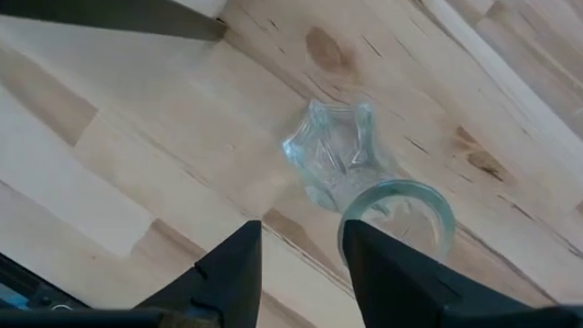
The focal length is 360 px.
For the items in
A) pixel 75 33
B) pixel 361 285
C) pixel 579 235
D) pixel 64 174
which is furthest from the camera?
pixel 579 235

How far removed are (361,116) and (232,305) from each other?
7.24 inches

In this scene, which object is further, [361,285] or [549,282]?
[549,282]

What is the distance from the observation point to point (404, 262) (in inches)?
3.02

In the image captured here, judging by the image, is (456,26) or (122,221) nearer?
(456,26)

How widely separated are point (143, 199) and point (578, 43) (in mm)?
291

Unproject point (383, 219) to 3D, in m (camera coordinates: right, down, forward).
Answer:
(0.063, 0.039, 0.247)

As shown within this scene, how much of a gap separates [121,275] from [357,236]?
0.711ft

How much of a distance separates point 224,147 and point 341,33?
0.328ft

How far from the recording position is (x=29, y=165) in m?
0.23

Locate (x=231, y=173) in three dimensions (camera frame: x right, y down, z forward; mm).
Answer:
(-40, 7, 236)

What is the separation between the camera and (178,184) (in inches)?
9.29

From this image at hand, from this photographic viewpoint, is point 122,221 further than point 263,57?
Yes

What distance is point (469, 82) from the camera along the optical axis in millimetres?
227

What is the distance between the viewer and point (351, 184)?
9.40 inches

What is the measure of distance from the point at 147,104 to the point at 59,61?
0.06 metres

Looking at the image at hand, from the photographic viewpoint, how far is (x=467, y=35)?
21.9 centimetres

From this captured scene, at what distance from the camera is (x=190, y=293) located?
62 mm

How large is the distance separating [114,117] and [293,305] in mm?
182

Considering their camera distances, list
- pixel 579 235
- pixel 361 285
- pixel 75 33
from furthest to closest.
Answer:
pixel 579 235 > pixel 75 33 > pixel 361 285

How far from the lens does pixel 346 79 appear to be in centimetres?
22.3

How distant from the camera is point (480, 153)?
240mm

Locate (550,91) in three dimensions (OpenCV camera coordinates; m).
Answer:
(0.163, -0.045, 0.231)
